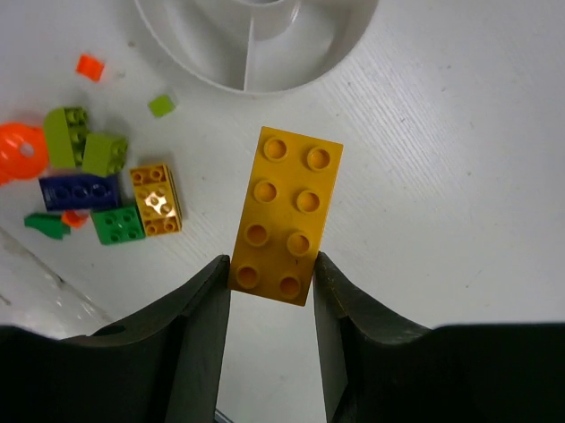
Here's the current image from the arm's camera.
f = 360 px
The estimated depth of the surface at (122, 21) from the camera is twenty-eight centimetres.
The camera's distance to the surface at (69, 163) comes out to twenty-eight centimetres.
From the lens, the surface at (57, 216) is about thirty-two centimetres away.
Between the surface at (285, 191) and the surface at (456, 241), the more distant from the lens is the surface at (456, 241).
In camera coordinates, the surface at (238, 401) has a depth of forty centimetres.
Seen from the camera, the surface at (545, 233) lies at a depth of thirty-six centimetres.
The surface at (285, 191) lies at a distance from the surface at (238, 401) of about thirty-six centimetres.
